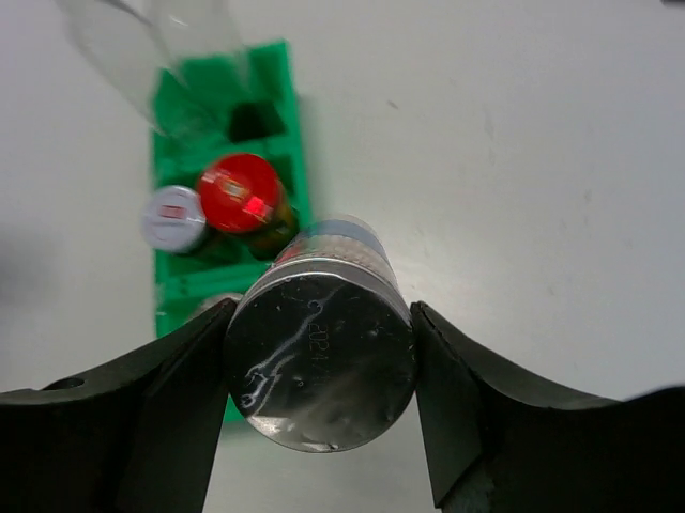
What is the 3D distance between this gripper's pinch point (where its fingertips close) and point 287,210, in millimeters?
203

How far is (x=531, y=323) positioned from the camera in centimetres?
40.5

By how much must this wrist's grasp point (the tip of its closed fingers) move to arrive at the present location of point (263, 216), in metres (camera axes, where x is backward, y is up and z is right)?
(-0.165, 0.051, -0.053)

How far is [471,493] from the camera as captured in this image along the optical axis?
0.081m

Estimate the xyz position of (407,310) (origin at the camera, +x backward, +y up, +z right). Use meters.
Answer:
(-0.125, -0.014, 0.019)

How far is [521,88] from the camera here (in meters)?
0.462

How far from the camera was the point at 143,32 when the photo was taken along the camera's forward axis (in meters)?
0.312

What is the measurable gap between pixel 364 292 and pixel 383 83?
0.429 m

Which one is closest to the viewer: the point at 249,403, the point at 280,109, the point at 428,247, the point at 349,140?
the point at 249,403

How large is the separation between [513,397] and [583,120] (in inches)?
18.79

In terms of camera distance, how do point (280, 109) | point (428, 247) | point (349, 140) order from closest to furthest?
1. point (280, 109)
2. point (428, 247)
3. point (349, 140)

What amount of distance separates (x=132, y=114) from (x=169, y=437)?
52.8cm

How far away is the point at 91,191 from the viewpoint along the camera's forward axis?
496 millimetres

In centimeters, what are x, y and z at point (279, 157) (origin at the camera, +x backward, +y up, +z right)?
(-38.5, 9.7, -5.8)

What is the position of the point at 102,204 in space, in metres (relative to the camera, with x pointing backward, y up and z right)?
(-0.490, 0.069, -0.284)

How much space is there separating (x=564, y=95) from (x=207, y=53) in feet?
1.219

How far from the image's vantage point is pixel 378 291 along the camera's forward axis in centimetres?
11.6

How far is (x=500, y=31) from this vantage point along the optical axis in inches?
18.92

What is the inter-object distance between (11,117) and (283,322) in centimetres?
62.2

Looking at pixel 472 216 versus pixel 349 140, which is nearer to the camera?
pixel 472 216

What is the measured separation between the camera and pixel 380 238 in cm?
44.1

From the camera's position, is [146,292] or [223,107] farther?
[146,292]

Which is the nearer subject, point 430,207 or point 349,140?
point 430,207

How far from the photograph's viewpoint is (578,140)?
44.0 cm

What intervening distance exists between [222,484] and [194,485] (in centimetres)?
35.1

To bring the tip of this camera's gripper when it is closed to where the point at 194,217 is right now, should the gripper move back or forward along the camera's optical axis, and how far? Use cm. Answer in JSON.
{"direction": "forward", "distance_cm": 21.4}

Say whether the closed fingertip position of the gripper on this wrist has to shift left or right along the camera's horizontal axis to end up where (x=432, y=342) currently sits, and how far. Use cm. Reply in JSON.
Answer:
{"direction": "right", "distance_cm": 3.0}
